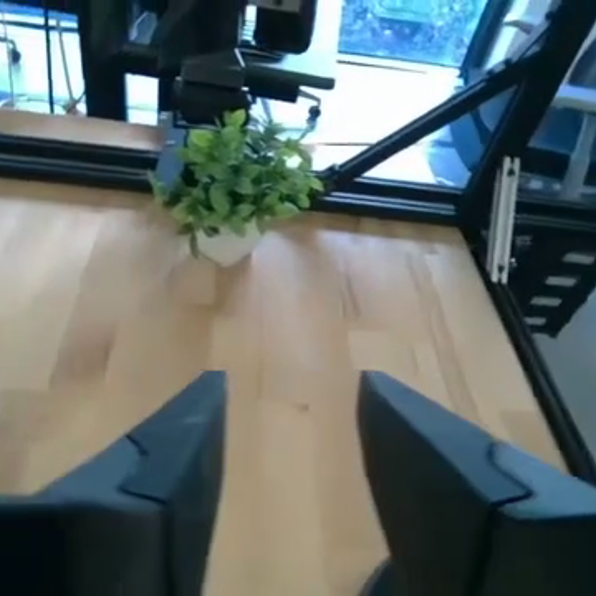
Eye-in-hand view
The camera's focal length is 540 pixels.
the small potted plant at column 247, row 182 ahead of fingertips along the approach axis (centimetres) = 43.6
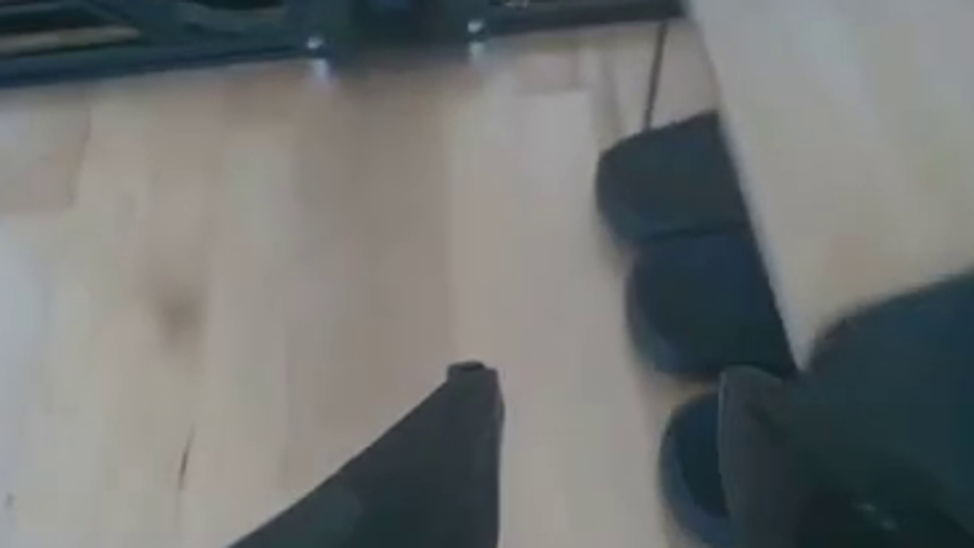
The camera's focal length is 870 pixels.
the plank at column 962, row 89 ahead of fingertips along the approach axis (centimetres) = 26.3
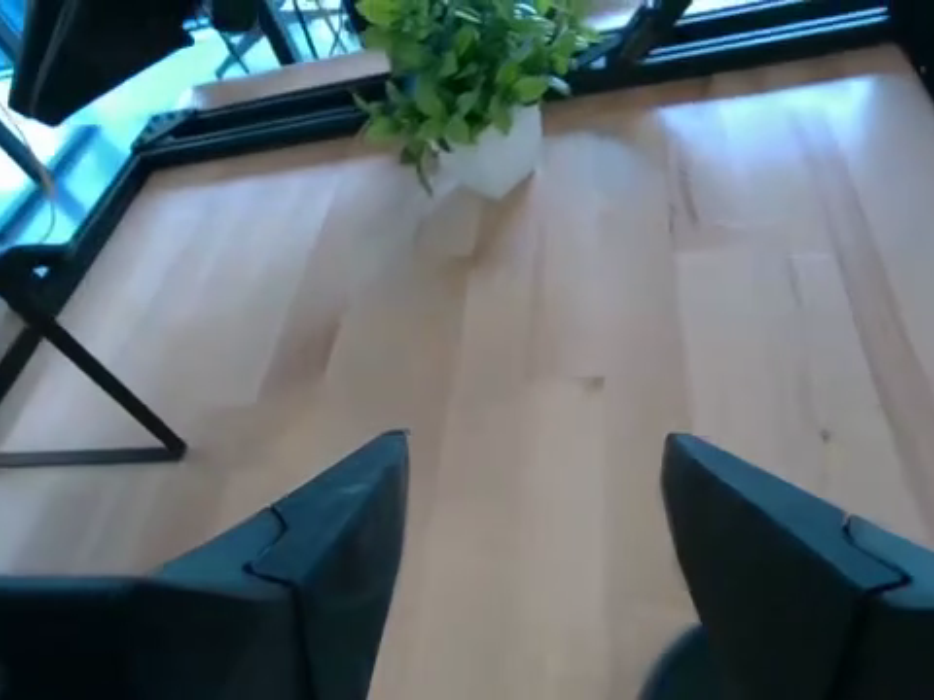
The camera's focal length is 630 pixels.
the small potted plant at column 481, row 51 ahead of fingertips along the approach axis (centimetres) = 34.7
